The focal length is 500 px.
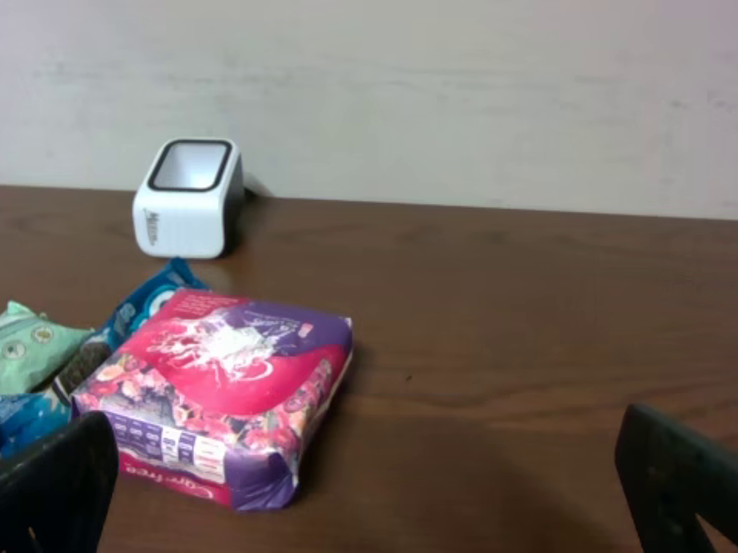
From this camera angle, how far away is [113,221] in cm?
55.7

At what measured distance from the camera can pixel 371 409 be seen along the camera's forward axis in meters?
0.32

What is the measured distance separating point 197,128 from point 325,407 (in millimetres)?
419

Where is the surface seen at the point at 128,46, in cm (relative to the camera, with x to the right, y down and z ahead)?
(-26.2, -25.0, 53.3)

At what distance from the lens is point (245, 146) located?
580 millimetres

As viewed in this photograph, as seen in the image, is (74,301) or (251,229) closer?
(74,301)

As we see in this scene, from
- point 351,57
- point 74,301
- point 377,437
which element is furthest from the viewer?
point 351,57

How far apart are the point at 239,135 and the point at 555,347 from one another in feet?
1.35

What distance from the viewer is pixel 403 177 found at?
58.0 cm

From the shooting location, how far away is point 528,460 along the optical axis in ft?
0.96

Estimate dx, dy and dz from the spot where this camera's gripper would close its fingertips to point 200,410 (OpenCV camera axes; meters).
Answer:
(-0.083, 0.033, 0.154)

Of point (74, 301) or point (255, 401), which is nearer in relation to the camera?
point (255, 401)

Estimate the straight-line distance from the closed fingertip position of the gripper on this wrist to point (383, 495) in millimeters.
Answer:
196

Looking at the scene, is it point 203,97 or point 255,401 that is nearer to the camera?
point 255,401

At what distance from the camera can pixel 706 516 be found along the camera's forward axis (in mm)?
72

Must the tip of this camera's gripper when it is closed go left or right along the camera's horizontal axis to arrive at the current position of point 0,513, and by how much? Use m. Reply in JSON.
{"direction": "left", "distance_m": 0.046}

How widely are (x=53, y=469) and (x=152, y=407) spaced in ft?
0.62

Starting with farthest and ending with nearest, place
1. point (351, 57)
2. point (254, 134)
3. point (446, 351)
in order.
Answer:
point (254, 134)
point (351, 57)
point (446, 351)

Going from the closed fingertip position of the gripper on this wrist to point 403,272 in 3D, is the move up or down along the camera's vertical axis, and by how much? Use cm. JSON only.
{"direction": "up", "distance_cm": 3.8}

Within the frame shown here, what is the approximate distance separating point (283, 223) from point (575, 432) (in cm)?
36.7

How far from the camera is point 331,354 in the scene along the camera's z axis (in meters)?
0.29

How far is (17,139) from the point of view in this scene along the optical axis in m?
0.60

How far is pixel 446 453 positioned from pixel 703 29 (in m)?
0.47

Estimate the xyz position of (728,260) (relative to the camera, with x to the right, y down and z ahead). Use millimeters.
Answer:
(351, -16, 492)

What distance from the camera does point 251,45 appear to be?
0.52 m

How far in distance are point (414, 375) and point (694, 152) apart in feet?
1.37

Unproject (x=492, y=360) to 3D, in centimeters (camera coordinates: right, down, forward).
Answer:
(9.0, 6.1, 36.5)
